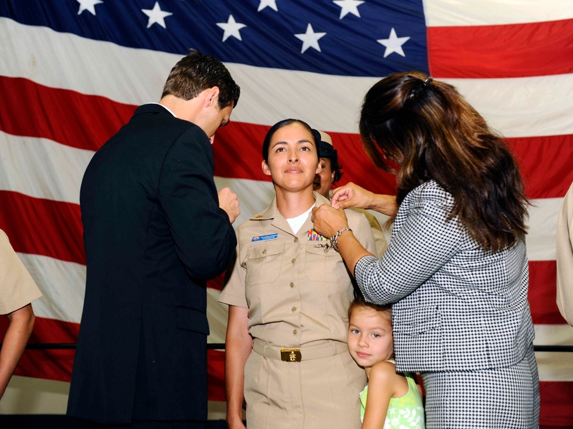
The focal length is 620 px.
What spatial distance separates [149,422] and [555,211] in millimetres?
2862

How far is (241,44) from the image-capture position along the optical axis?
12.6 feet

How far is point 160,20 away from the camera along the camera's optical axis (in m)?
3.88

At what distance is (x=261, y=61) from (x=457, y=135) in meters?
2.54

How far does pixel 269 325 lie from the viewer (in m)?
1.96

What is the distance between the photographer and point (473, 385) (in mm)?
1412

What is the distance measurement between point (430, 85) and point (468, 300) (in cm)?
53

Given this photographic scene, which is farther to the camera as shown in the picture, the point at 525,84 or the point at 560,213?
the point at 525,84

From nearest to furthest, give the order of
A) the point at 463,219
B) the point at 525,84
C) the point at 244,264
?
the point at 463,219 → the point at 244,264 → the point at 525,84

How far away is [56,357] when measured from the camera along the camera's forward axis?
12.0 ft

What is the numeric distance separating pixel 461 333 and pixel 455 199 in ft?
1.01

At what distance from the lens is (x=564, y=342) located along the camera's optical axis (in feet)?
11.7

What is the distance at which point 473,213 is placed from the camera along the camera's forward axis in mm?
1413

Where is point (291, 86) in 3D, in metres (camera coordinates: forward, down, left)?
(3.83, -0.78, -0.03)

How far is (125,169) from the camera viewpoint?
1590mm

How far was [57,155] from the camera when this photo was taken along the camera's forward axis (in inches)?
147

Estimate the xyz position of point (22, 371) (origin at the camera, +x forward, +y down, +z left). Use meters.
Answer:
(3.66, 0.92, 1.55)

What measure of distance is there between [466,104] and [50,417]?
3.71 metres

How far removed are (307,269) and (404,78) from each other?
697 millimetres

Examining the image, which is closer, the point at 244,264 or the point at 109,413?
the point at 109,413

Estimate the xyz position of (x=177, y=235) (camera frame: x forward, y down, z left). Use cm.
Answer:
(154, 5, 27)

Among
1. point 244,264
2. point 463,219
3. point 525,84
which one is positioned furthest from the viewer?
point 525,84

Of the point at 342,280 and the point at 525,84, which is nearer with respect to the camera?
the point at 342,280
